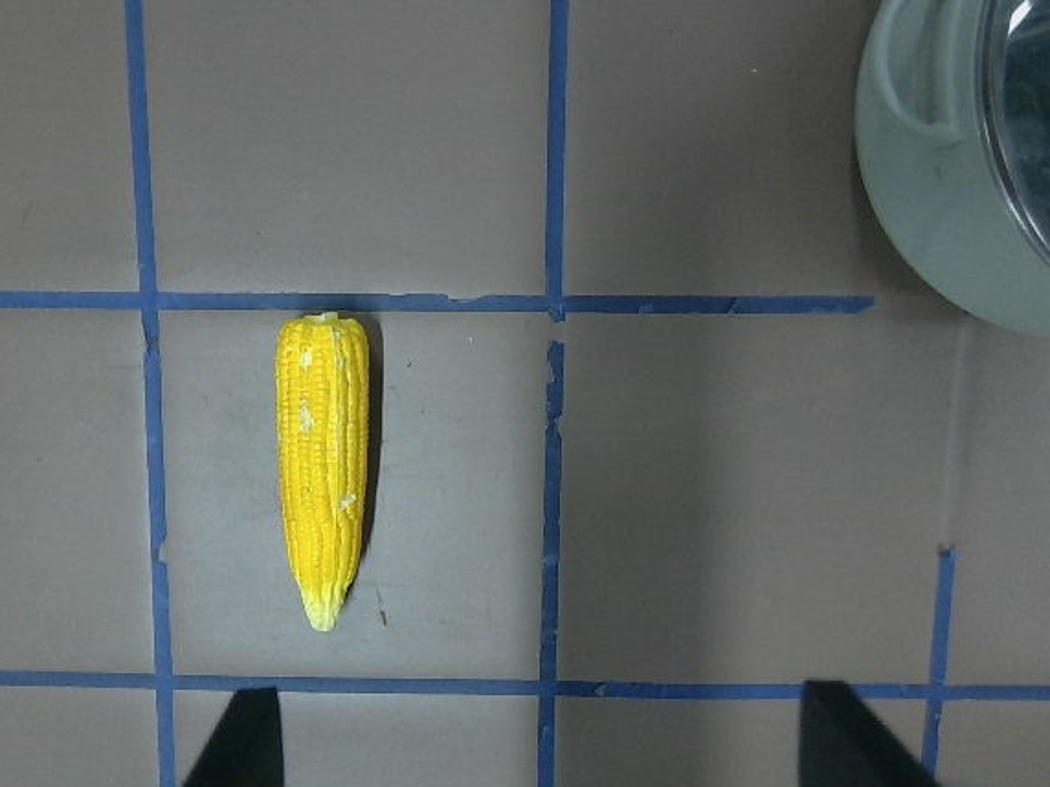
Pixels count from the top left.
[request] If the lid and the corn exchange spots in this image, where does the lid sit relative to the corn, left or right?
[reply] Left
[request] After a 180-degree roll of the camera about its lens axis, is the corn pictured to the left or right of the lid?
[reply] Right
